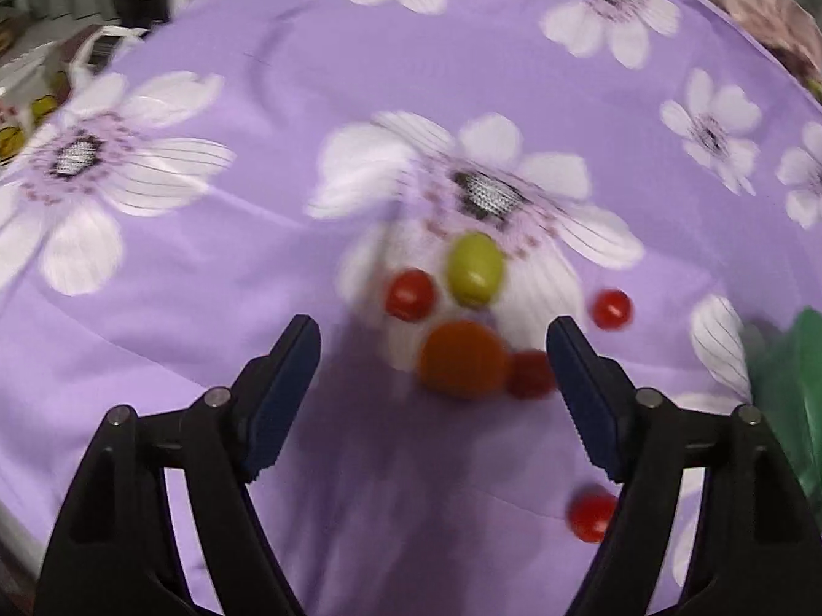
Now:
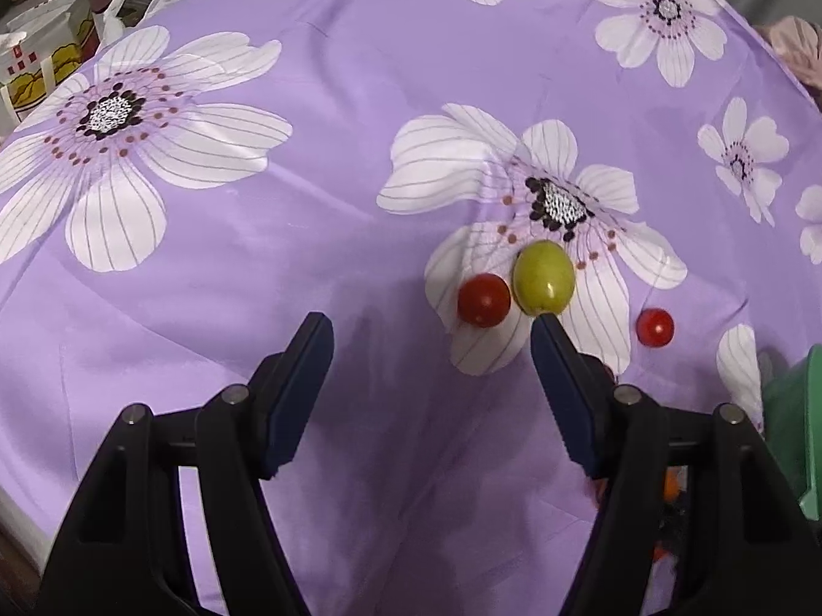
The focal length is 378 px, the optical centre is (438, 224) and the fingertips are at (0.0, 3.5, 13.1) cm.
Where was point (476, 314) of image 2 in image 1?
[400, 308]
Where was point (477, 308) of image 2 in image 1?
[398, 303]
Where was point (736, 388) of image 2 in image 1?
[715, 364]
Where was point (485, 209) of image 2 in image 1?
[406, 206]
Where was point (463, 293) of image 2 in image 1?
[389, 290]
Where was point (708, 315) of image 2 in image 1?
[673, 292]
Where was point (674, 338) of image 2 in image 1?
[635, 318]
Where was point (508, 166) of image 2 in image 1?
[430, 163]
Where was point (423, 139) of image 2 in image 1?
[347, 147]
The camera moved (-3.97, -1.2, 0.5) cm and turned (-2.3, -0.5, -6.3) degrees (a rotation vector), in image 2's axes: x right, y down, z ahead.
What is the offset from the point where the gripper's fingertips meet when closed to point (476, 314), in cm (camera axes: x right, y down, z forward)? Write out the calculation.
Same point in image 1: (400, 308)
Lens distortion: small
Corrected for the turn = (400, 308) rotated by (2.3, 0.5, 6.3) degrees = (396, 288)
Shift in x = 396 − 476 = -80 px
Pixels from centre = 396 − 438 = -42 px
Depth = (focal length × move right − pixels from centre × move ahead) ÷ shift = (378 × (-3.97) − (-42) × 0.5) ÷ (-80) = (-1500.66 − (-21)) ÷ (-80) = -1479.66 ÷ (-80) = 18.5 cm
Right of the camera = (x − centre x) × depth ÷ focal length = (476 − 438) × 18.5 ÷ 378 = 1.9 cm
Down from the camera = (y − centre y) × depth ÷ focal length = (314 − 224) × 18.5 ÷ 378 = 4.4 cm
Offset = (right, down, depth) − fingertips = (1.9, 4.4, 18.5) − (0.0, 3.5, 13.1) = (1.9, 0.9, 5.4) cm
Would the fingertips close on that exact spot? no
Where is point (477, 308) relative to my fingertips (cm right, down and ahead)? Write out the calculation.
Same point in image 1: (398, 303)
Lens distortion: small
Corrected for the turn = (398, 303) rotated by (2.3, 0.5, 6.3) degrees = (394, 283)
Shift in x = 394 − 477 = -83 px
Pixels from centre = 394 − 438 = -44 px
Depth = (focal length × move right − pixels from centre × move ahead) ÷ shift = (378 × (-3.97) − (-44) × 0.5) ÷ (-83) = (-1500.66 − (-22)) ÷ (-83) = -1478.66 ÷ (-83) = 17.8 cm
Right of the camera ≈ 1.9 cm
Down from the camera ≈ 4.1 cm
Offset = (right, down, depth) − fingertips = (1.9, 4.1, 17.8) − (0.0, 3.5, 13.1) = (1.9, 0.6, 4.7) cm
Would the fingertips close on that exact spot? no
